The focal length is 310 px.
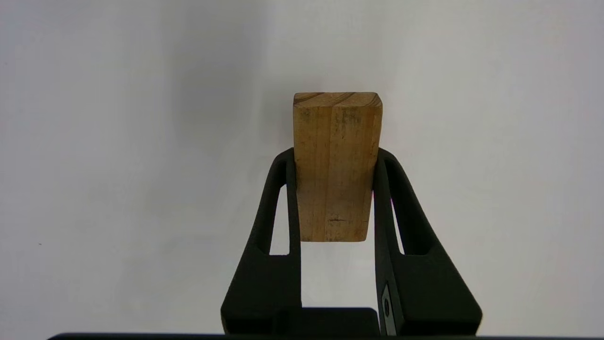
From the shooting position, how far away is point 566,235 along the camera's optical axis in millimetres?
251

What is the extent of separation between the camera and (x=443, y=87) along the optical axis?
0.200 meters

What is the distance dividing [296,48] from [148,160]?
0.115 metres

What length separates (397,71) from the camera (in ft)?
0.632

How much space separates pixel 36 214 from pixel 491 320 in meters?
0.366

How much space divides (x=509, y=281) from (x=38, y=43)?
37.3 centimetres

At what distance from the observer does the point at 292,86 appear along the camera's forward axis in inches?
7.37

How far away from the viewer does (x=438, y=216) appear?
0.757ft

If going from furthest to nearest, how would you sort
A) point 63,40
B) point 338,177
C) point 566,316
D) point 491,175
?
point 566,316, point 491,175, point 63,40, point 338,177

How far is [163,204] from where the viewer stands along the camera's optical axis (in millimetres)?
201

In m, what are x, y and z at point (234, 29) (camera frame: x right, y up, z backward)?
(-0.039, 0.082, -0.173)

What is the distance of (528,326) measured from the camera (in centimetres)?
28.0

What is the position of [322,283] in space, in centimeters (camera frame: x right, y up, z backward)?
(1.5, -8.7, -23.7)

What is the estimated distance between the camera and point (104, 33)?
0.543ft

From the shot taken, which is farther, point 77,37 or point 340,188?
point 77,37

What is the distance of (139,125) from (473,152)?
0.735 ft

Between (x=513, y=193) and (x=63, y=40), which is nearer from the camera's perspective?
(x=63, y=40)

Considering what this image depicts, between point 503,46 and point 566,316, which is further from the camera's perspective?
point 566,316

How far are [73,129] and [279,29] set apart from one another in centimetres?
13.5

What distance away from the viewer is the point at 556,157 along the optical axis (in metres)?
0.227

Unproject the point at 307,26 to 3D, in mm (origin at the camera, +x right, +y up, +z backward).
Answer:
(3, 86, -178)

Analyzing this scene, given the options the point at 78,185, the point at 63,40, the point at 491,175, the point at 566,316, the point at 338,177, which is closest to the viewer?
the point at 338,177

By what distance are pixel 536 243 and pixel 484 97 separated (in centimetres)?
13.8
